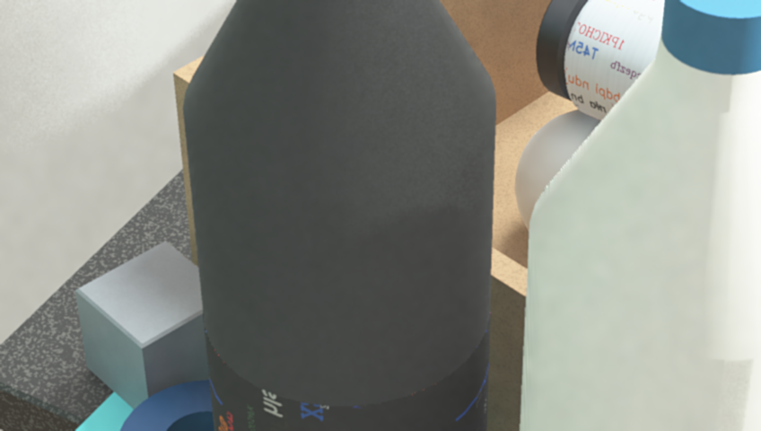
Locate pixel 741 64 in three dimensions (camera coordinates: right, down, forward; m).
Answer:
(0.083, -0.035, 0.446)

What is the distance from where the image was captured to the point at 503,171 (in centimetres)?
88.7

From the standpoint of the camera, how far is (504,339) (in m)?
0.67

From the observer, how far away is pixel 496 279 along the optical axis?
658 millimetres

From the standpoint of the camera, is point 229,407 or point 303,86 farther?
point 229,407

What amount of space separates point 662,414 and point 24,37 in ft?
2.66

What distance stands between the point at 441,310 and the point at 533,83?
382mm

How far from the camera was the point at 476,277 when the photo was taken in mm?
562

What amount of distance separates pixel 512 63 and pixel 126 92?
506mm

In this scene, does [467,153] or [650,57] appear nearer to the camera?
[467,153]

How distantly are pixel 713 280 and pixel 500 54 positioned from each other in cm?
43.6

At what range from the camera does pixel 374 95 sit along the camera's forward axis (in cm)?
50.9

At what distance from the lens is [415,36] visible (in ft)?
1.69

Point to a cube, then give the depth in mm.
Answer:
[144, 324], 752 mm

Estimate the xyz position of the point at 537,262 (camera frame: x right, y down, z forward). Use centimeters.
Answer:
(4.0, 1.2, 49.2)

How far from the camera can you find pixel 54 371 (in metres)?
0.80

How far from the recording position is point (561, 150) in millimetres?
801

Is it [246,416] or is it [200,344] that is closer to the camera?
[246,416]
